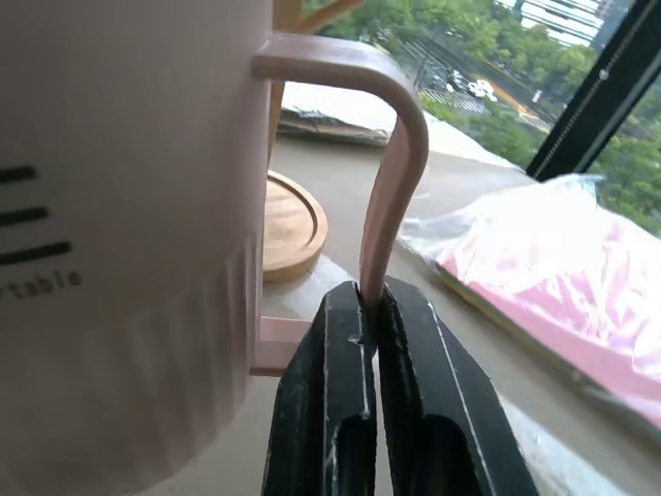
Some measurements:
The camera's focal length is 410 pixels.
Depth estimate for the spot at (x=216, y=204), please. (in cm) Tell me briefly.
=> In this image, the depth of the spot at (x=216, y=204) is roughly 7.1 centimeters.
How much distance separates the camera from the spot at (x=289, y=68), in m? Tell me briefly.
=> The estimated depth of the spot at (x=289, y=68) from the camera is 0.065 meters.
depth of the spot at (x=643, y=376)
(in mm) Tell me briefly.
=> The distance from the camera to the spot at (x=643, y=376) is 243 millimeters.
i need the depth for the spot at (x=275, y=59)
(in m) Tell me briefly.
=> The spot at (x=275, y=59) sits 0.065 meters from the camera.
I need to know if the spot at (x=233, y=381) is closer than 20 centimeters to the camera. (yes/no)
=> yes
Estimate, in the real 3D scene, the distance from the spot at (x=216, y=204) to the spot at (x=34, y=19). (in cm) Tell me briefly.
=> The distance of the spot at (x=216, y=204) from the spot at (x=34, y=19) is about 3.4 centimeters.
